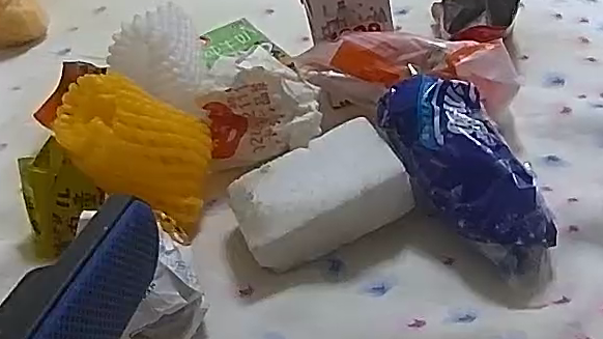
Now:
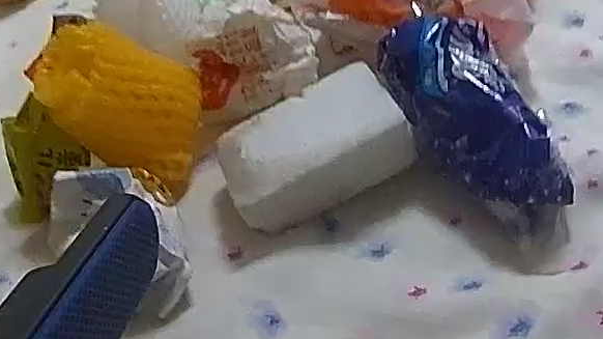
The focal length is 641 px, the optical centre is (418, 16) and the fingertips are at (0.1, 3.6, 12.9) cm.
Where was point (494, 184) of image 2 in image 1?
[485, 229]
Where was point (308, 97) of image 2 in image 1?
[313, 149]
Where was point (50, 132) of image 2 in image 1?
[70, 174]
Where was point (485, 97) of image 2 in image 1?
[477, 151]
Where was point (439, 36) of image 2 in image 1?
[435, 95]
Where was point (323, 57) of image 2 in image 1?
[325, 112]
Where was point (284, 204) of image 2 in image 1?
[292, 246]
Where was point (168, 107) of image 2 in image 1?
[181, 154]
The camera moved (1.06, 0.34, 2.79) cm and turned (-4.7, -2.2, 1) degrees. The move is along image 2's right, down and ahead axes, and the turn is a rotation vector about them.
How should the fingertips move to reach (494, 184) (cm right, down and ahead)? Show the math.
In image 1: (485, 229)
Lens distortion: too large to triangulate
Depth ≈ 23.2 cm
Right of the camera ≈ 2.8 cm
Down from the camera ≈ 6.3 cm
Offset = (right, down, depth) - fingertips = (2.8, 6.3, 23.2) - (0.1, 3.6, 12.9) = (2.7, 2.7, 10.3) cm
If I closed now, would that point be between the fingertips? no
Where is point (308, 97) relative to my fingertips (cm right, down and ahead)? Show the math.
In image 1: (313, 149)
Lens distortion: small
With the camera's turn undone = (313, 149) rotated by (4.7, 2.2, -1) degrees = (341, 96)
Parallax in x = 341 - 308 = 33 px
Pixels from centre = 341 - 418 = -77 px
Depth = (focal length × move right - pixels from centre × move ahead) / parallax = (641 × 1.06 - (-77) × 2.79) / 33 = (679.46 - (-214.83)) / 33 = 894.29 / 33 = 27.1 cm
Right of the camera = (x - centre x) × depth / focal length = (308 - 418) × 27.1 / 641 = -4.7 cm
Down from the camera = (y - centre y) × depth / focal length = (97 - 16) × 27.1 / 641 = 3.4 cm
Offset = (right, down, depth) - fingertips = (-4.7, 3.4, 27.1) - (0.1, 3.6, 12.9) = (-4.8, -0.2, 14.2) cm
If I closed now, would that point be between the fingertips? no
